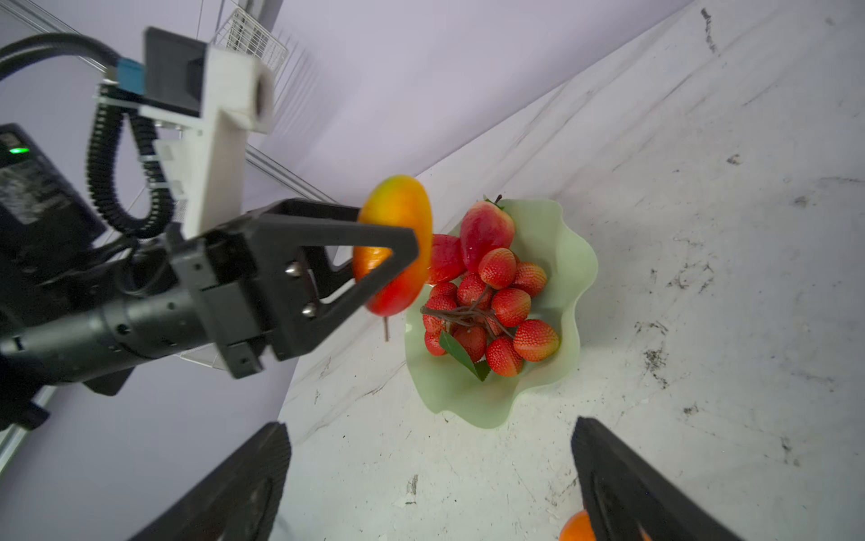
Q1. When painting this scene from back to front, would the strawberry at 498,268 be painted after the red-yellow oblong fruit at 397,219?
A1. No.

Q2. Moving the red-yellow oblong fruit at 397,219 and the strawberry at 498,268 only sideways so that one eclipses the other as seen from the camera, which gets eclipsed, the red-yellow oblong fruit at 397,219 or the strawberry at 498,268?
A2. The strawberry.

